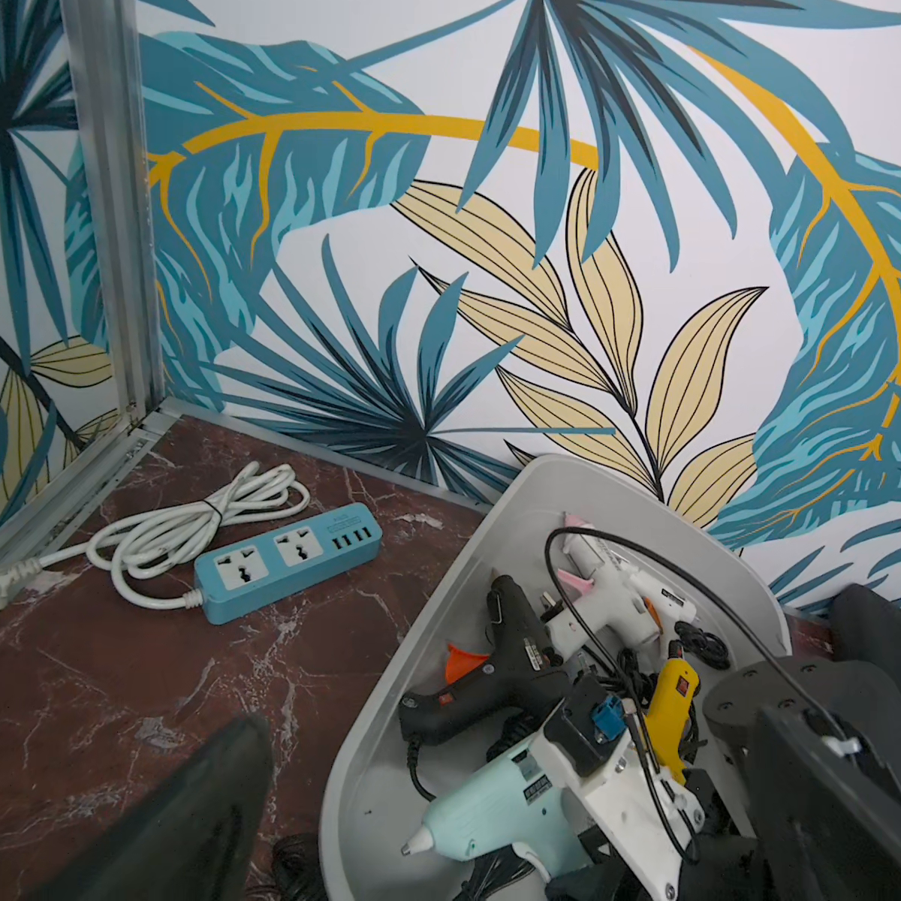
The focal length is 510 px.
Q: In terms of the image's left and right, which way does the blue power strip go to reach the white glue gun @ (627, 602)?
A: Right
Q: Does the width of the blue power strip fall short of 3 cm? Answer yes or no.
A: No
